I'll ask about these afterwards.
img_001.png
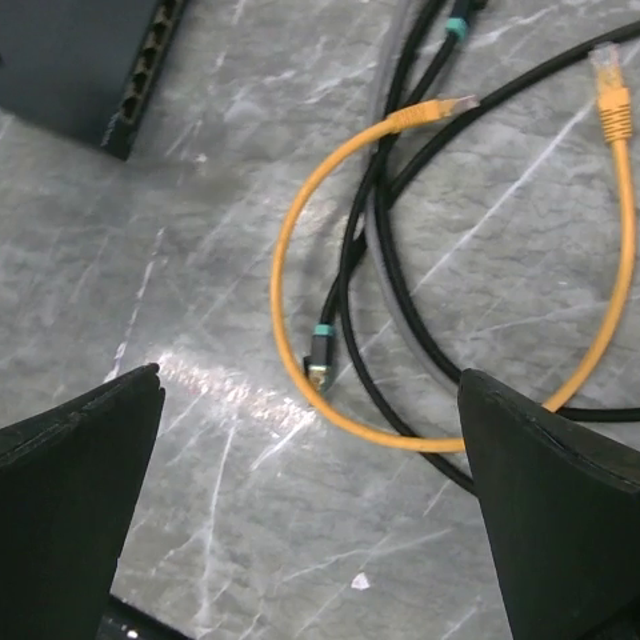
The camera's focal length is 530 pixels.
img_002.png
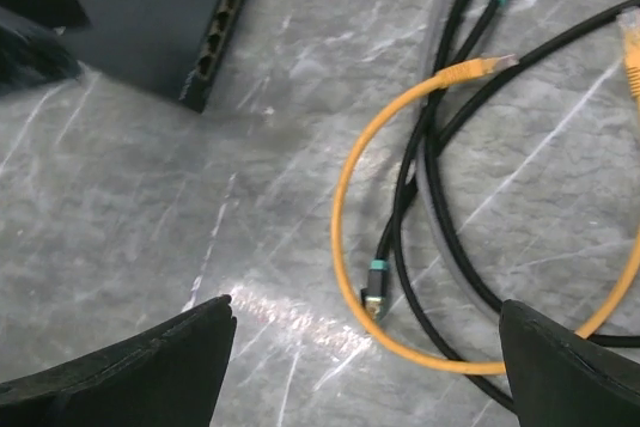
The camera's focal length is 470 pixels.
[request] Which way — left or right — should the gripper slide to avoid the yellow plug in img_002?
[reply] Left.
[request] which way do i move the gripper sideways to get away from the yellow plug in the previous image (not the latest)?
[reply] Left.
